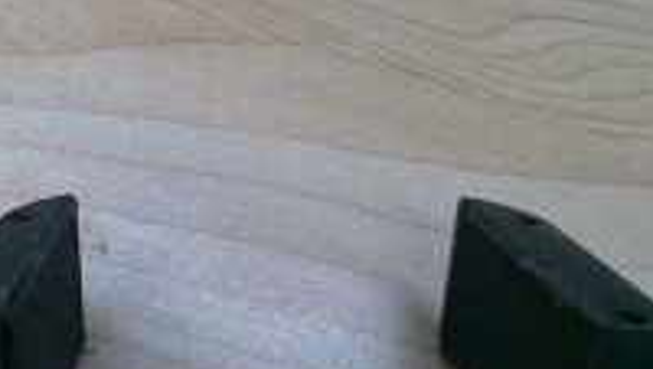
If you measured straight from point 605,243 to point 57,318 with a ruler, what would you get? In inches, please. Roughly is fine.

4 inches.

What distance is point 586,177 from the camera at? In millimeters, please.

136 millimeters.

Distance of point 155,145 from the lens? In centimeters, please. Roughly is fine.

12 centimeters.

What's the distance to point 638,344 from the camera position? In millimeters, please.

71 millimeters.

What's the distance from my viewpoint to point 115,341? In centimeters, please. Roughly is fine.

10 centimeters.

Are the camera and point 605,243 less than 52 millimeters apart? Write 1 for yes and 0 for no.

0

